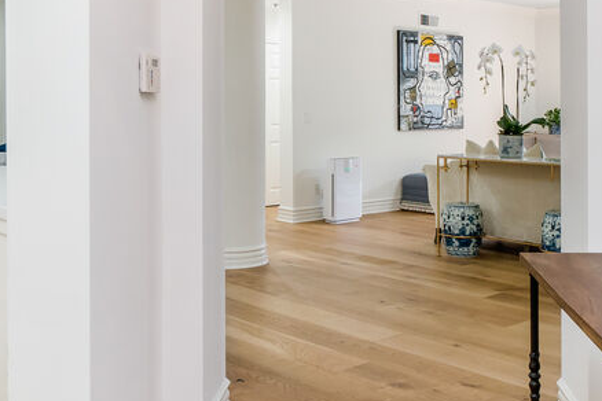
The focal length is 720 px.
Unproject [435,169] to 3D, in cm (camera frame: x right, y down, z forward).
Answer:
(125, -28, 662)

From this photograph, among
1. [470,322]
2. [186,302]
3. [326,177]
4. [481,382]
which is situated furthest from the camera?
[326,177]

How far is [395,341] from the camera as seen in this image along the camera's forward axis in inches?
141

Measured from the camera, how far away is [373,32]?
309 inches

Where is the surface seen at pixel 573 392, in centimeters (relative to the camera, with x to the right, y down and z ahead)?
(94, 66, 246)

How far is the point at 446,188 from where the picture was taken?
6.11 meters

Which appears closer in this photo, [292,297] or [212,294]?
[212,294]

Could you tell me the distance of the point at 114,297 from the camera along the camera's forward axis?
2.06m

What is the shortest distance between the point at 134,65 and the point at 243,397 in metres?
1.47

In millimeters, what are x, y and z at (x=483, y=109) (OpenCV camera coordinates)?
(2388, -1185, 9152)

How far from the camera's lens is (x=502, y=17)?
916 cm

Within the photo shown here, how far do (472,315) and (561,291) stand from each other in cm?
251

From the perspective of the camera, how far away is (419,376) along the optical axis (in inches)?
122

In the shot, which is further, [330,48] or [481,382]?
[330,48]

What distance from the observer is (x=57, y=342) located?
193 cm

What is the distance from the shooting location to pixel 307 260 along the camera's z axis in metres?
5.54

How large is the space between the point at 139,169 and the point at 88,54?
466 mm

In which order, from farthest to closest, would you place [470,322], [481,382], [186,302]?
1. [470,322]
2. [481,382]
3. [186,302]

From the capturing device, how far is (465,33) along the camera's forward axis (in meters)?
8.78

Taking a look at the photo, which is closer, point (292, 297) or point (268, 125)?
point (292, 297)

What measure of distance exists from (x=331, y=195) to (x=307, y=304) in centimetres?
299

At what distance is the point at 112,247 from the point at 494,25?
8.05m

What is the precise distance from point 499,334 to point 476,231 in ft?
6.41
